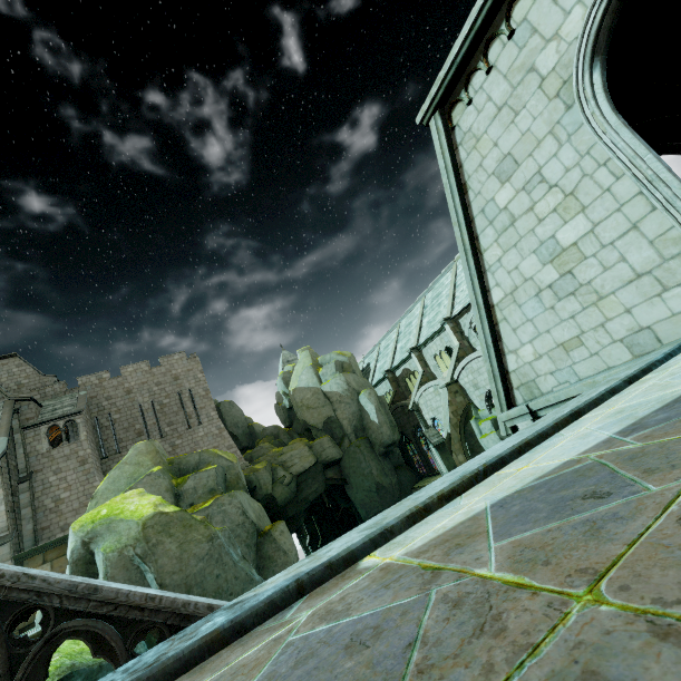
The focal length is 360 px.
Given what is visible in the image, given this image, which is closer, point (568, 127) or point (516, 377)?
point (568, 127)

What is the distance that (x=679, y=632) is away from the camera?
676mm

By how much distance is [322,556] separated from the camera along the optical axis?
226cm

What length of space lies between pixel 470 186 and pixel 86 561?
582 inches

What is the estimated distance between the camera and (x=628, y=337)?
5.50 metres

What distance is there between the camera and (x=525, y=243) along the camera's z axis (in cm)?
650

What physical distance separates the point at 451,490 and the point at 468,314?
96.3 ft

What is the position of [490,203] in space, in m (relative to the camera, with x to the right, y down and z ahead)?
(2.90, -2.64, 6.88)

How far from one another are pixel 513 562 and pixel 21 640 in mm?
4639

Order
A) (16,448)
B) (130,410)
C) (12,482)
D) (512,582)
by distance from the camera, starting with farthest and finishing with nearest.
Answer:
1. (130,410)
2. (16,448)
3. (12,482)
4. (512,582)

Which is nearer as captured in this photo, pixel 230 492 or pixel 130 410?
pixel 230 492

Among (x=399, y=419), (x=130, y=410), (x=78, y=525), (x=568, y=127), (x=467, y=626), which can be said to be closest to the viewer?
(x=467, y=626)

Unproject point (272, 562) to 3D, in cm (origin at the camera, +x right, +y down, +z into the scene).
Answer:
(-352, 1148, 1846)

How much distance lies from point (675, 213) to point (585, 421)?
12.2ft

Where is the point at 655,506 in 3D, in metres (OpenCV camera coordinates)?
(1.01, 0.53, 1.15)

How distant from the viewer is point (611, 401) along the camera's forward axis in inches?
130

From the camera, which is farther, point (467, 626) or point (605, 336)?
point (605, 336)

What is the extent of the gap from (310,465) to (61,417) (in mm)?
19263

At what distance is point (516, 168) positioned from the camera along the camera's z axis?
6296 mm

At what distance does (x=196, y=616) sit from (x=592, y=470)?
13.4 ft

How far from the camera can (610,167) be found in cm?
515

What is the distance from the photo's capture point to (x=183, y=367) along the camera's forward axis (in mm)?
33596

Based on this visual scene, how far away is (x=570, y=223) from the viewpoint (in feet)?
19.0
